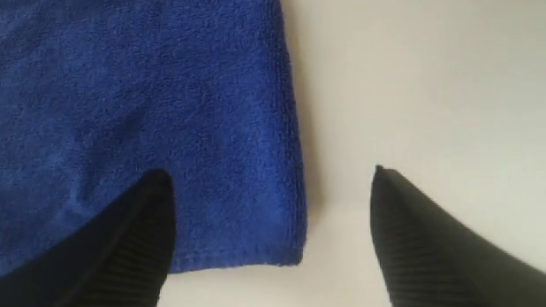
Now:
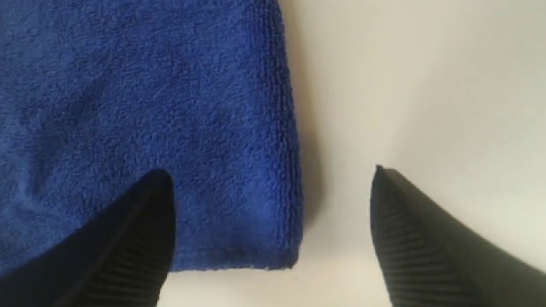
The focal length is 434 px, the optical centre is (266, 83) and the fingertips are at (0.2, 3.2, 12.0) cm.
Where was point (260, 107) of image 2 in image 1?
[272, 131]
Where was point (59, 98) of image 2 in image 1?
[108, 121]
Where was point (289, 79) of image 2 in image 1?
[295, 109]
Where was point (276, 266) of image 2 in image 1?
[285, 263]
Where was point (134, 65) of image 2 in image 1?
[170, 95]
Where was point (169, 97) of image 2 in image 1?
[197, 122]
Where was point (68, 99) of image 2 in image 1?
[115, 121]
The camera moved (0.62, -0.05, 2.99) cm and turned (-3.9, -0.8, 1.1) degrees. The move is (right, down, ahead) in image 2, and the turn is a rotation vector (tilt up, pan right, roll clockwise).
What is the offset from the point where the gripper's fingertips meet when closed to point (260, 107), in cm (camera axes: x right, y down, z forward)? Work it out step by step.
Match in image 1: (272, 131)
Lens distortion: small
Without the rotation = (272, 131) rotated by (3.9, 0.8, -1.1) degrees = (279, 101)
Shift in x = 279 − 260 = 19 px
Pixels from centre = 279 − 266 = 13 px
Depth = (focal length × move right − pixels from centre × move ahead) ÷ shift = (434 × 0.62 − 13 × 2.99) ÷ 19 = (269.08 − 38.87) ÷ 19 = 230.21 ÷ 19 = 12.1 cm
Right of the camera = (x − centre x) × depth ÷ focal length = (260 − 266) × 12.1 ÷ 434 = -0.2 cm
Down from the camera = (y − centre y) × depth ÷ focal length = (107 − 83) × 12.1 ÷ 434 = 0.7 cm
Offset = (right, down, depth) − fingertips = (-0.2, 0.7, 12.1) − (0.2, 3.2, 12.0) = (-0.4, -2.5, 0.1) cm
Would the fingertips close on that exact spot? no
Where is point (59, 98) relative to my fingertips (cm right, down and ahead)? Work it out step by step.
Match in image 1: (108, 121)
Lens distortion: small
Without the rotation = (108, 121) rotated by (3.9, 0.8, -1.1) degrees = (116, 94)
Shift in x = 116 − 59 = 57 px
Pixels from centre = 116 − 266 = -150 px
Depth = (focal length × move right − pixels from centre × move ahead) ÷ shift = (434 × 0.62 − (-150) × 2.99) ÷ 57 = (269.08 − (-448.5)) ÷ 57 = 717.58 ÷ 57 = 12.6 cm
Right of the camera = (x − centre x) × depth ÷ focal length = (59 − 266) × 12.6 ÷ 434 = -6.0 cm
Down from the camera = (y − centre y) × depth ÷ focal length = (98 − 83) × 12.6 ÷ 434 = 0.4 cm
Offset = (right, down, depth) − fingertips = (-6.0, 0.4, 12.6) − (0.2, 3.2, 12.0) = (-6.2, -2.8, 0.6) cm
Would the fingertips close on that exact spot? no
